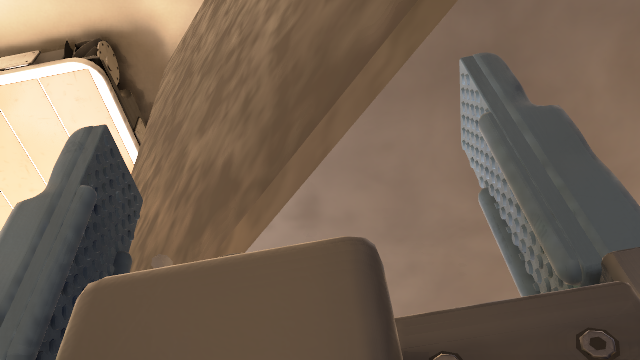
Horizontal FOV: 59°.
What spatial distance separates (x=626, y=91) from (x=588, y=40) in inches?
1.11

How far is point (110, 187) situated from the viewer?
147mm

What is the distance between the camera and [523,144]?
114 mm

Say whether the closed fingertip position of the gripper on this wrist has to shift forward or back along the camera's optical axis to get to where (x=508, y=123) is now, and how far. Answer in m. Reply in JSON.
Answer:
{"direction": "back", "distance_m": 0.037}

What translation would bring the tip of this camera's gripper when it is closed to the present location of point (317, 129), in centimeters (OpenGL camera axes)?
(0.7, 0.7, -7.1)

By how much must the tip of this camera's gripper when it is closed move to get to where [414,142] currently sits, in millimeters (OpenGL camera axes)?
(43, 1, -51)

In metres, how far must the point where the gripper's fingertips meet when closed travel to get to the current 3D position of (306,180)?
0.060

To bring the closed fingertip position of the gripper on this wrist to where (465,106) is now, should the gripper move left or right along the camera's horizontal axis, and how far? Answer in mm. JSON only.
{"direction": "right", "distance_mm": 46}

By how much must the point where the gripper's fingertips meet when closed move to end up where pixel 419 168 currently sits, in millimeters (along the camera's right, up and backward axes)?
(46, -9, -58)

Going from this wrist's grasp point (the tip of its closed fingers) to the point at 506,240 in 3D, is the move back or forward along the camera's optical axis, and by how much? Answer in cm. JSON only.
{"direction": "back", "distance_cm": 3.3}

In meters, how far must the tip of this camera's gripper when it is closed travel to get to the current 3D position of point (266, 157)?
0.161

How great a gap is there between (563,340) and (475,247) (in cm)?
18.2

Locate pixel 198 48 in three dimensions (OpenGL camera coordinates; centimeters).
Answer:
(-16.5, 17.9, -76.6)

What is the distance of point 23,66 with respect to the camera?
3.152ft

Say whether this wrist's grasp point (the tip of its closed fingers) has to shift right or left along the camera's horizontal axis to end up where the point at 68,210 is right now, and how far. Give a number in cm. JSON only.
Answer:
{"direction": "left", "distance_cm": 4.7}

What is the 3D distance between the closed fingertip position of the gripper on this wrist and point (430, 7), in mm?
72

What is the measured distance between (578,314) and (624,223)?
0.030m

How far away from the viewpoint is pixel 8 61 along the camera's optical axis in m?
0.982

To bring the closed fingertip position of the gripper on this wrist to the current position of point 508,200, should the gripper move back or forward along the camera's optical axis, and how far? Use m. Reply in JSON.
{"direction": "back", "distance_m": 0.036}

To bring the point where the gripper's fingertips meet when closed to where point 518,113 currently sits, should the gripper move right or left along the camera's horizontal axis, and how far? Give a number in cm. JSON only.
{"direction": "right", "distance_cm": 5.1}
